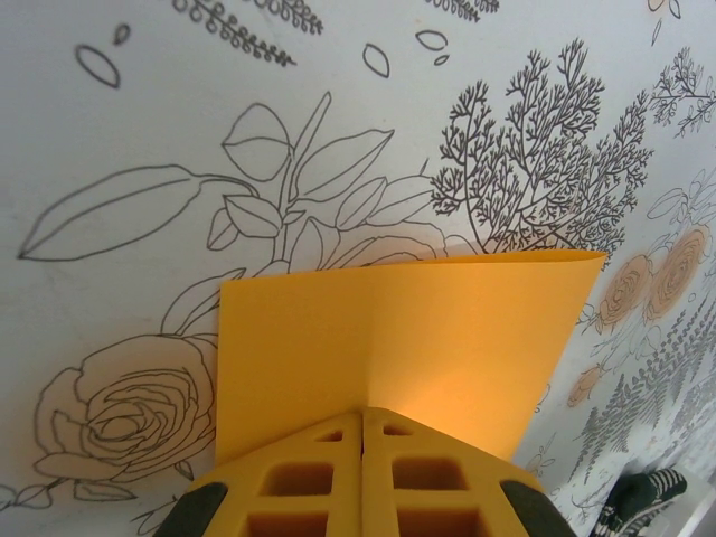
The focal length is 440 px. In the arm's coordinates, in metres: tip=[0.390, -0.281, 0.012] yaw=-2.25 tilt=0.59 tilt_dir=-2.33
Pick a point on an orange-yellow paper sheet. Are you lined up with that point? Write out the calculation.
Orange-yellow paper sheet: at (451, 344)
Going straight down, the gripper lands at: (358, 428)
Error right in the picture ≈ 0.024 m
Error up in the picture ≈ 0.014 m
Picture right, in the arm's axes = (cos(yaw), sin(yaw)) = (cos(-2.25), sin(-2.25)) = (-0.628, -0.778)
Picture up, in the arm's axes = (-sin(yaw), cos(yaw)) = (0.778, -0.628)
Move = error right × picture right + error up × picture up = 0.024 × (-0.628, -0.778) + 0.014 × (0.778, -0.628) = (-0.004, -0.027) m
Target = tip + move = (0.390, -0.281) + (-0.004, -0.027) = (0.386, -0.308) m
Distance to move = √((-0.004)² + (-0.027)²) = 0.027 m
Lined up (within 0.02 m)? 0.027 ≥ 0.02, so no
